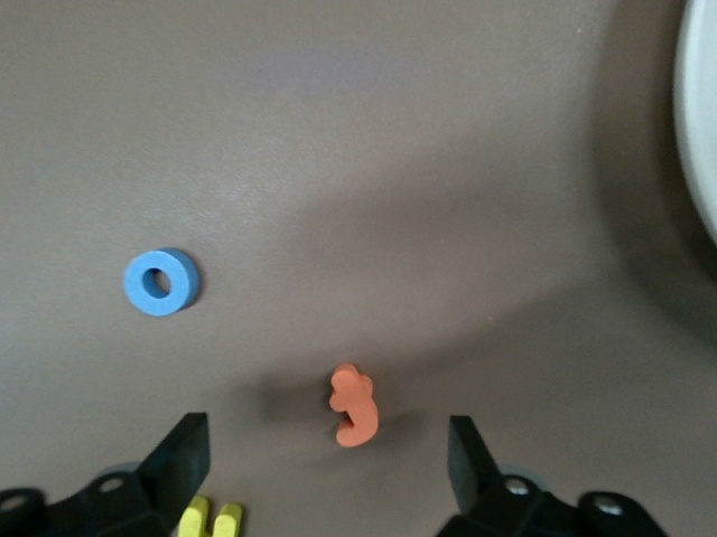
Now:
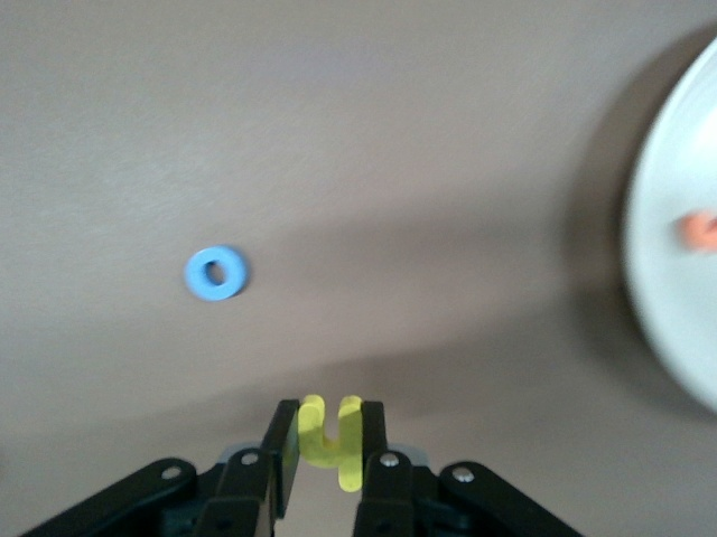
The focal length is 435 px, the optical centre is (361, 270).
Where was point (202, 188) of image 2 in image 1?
[130, 182]
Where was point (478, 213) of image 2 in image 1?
[476, 159]
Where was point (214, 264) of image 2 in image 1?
[157, 271]
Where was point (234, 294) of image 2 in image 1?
[184, 306]
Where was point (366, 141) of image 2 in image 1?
[317, 90]
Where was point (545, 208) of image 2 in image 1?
[566, 139]
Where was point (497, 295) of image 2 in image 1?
[518, 264]
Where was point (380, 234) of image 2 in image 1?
[353, 206]
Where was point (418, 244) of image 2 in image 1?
[403, 211]
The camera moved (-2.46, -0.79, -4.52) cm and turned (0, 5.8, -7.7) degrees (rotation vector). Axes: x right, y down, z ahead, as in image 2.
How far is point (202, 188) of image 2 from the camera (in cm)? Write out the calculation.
Same point in image 1: (130, 182)
Lens distortion: small
Corrected for the turn = (130, 182) rotated by (0, -5.8, 7.7) degrees = (85, 142)
Parallax in x = 85 - 202 = -117 px
Pixels from centre = 85 - 361 = -276 px
Depth = (focal length * move right - pixels from centre * move ahead) / parallax = (435 * (-2.46) - (-276) * (-4.52)) / (-117) = (-1070.1 - 1247.52) / (-117) = -2317.62 / (-117) = 19.8 cm
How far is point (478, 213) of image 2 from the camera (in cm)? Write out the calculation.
Same point in image 1: (476, 159)
Lens distortion: small
Corrected for the turn = (476, 159) rotated by (0, -5.8, 7.7) degrees = (443, 175)
Parallax in y = 175 - 213 = -38 px
Pixels from centre = 175 - 270 = -95 px
Depth = (focal length * move down - pixels from centre * move ahead) / parallax = (435 * (-0.79) - (-95) * (-4.52)) / (-38) = (-343.65 - 429.4) / (-38) = -773.05 / (-38) = 20.3 cm
